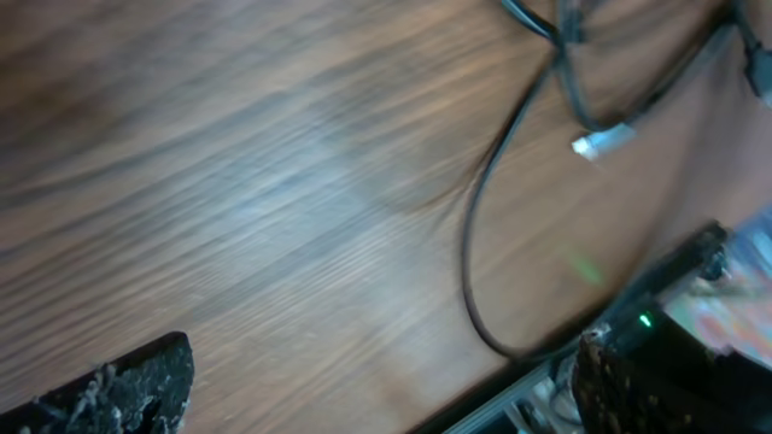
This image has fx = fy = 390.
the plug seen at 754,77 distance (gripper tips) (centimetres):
32
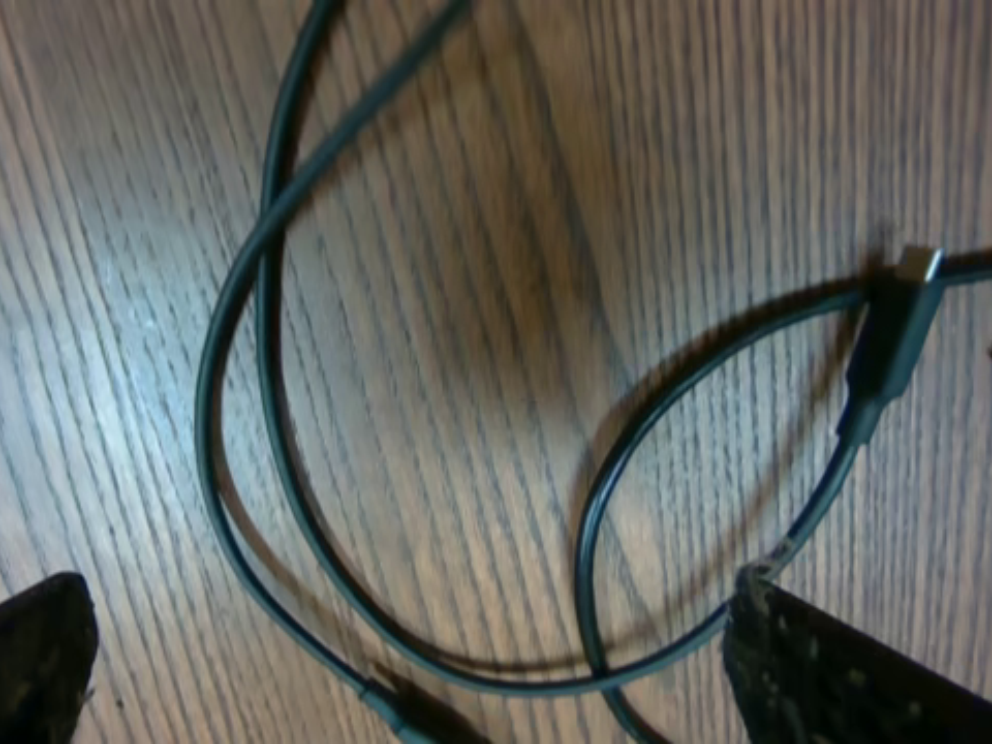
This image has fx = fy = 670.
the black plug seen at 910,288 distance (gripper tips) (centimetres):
12
